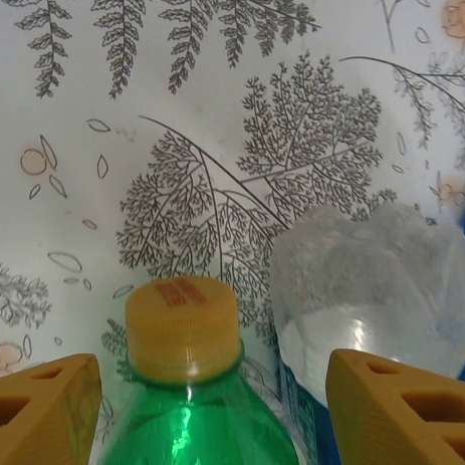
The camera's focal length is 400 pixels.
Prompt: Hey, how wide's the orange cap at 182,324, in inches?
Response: about 1.1 inches

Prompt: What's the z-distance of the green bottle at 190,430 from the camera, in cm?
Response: about 9.8 centimetres

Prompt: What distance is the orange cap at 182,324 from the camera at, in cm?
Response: about 9.3 centimetres

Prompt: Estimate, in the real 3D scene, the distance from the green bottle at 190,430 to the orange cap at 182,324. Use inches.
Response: about 1.1 inches

